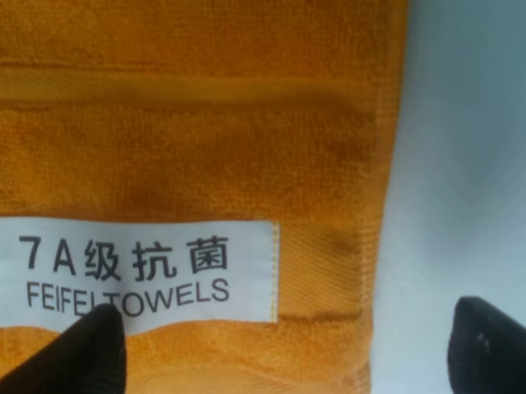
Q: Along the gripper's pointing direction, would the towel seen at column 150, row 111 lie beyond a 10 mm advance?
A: yes
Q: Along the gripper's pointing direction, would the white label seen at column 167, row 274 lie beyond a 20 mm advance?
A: no
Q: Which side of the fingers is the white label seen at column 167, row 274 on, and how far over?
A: left by 29 mm
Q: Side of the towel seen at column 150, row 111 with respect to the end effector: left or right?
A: left
